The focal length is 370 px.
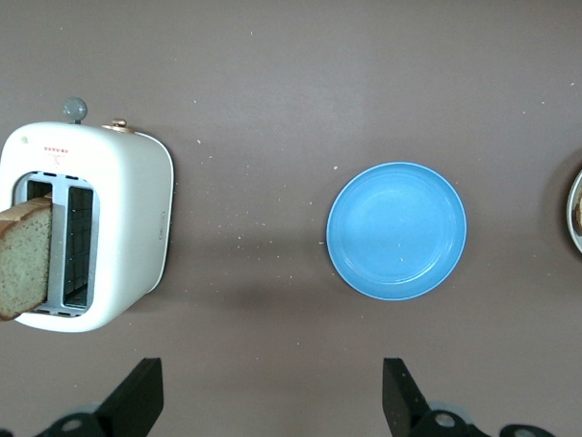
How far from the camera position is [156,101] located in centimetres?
52.3

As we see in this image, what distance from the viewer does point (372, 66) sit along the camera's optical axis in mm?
516

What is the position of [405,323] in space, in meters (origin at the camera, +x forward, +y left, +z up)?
(0.566, -0.176, -0.162)

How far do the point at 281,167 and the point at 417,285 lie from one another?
0.863 feet

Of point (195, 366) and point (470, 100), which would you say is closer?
point (470, 100)

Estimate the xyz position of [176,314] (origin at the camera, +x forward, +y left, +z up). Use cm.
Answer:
(56.5, 17.4, -14.6)

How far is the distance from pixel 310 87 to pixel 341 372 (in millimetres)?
432

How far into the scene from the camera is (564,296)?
0.560 meters

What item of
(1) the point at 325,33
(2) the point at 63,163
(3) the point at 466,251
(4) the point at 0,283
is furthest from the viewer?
(3) the point at 466,251

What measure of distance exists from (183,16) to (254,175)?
233 millimetres

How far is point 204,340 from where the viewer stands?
1.874 feet

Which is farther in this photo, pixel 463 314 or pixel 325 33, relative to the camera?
pixel 463 314

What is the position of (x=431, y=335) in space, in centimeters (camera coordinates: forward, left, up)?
(56.9, -21.8, -18.1)

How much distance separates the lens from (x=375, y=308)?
563mm

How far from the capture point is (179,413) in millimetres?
588

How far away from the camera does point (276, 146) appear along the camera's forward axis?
20.91 inches

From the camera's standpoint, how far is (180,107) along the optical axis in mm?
524

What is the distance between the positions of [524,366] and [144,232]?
1.969 feet

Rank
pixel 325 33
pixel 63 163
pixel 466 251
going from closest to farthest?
1. pixel 63 163
2. pixel 325 33
3. pixel 466 251

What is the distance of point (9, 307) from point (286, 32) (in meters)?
0.453

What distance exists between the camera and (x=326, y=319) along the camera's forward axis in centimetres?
56.6

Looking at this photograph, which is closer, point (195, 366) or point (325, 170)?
point (325, 170)

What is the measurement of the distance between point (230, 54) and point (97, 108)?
200 millimetres
